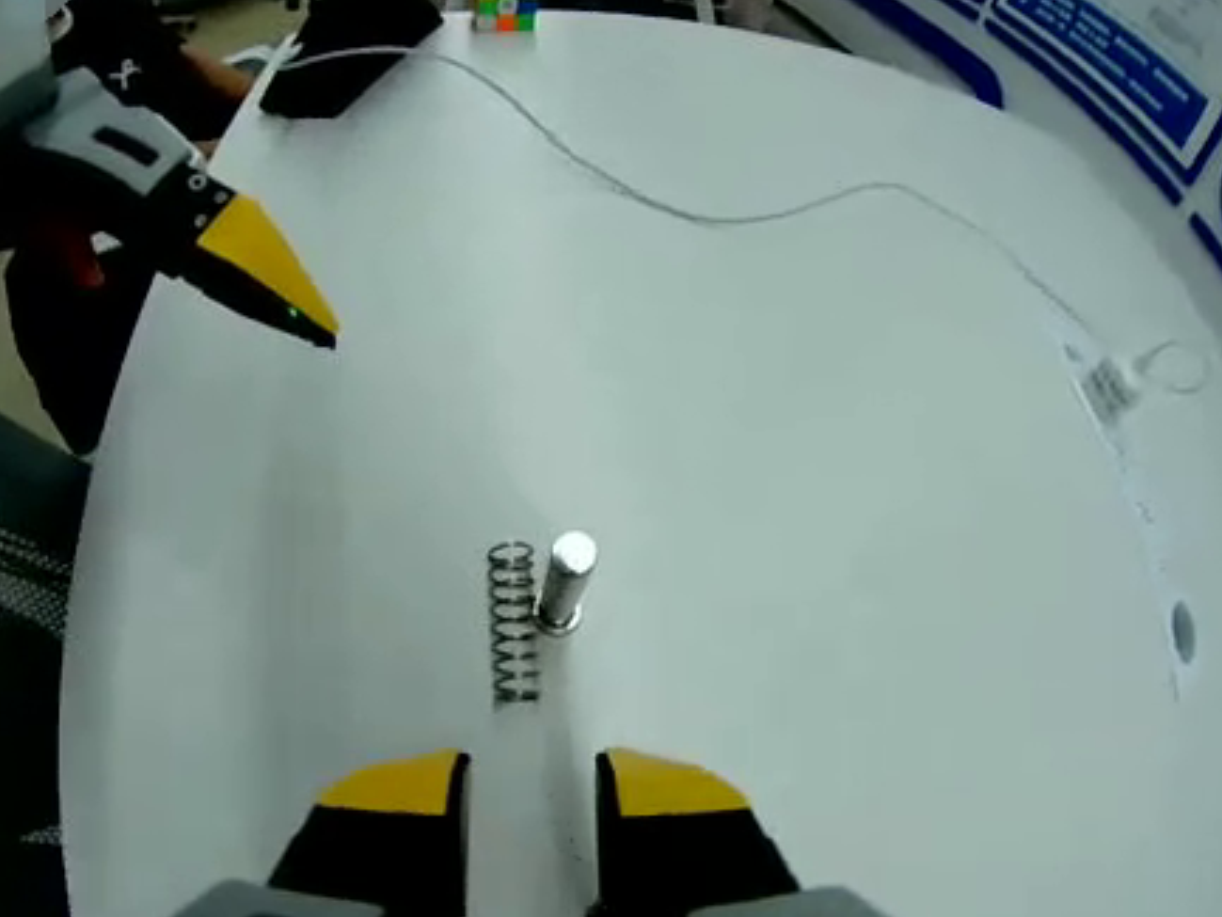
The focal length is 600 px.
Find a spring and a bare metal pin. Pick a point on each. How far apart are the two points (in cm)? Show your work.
Spring: pixel (509, 560), depth ~ 20.5 cm
Bare metal pin: pixel (571, 554), depth ~ 14.6 cm
Gap across the image ~ 2.0 cm
Depth gap = 20.5 - 14.6 = 5.9 cm
Distance = sqrt(gap across the image**2 + depth gap**2) = sqrt(2.0**2 + 5.9**2) = 6.2 cm
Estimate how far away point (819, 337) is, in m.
0.27
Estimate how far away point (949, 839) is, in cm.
15.5
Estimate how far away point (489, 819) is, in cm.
16.4
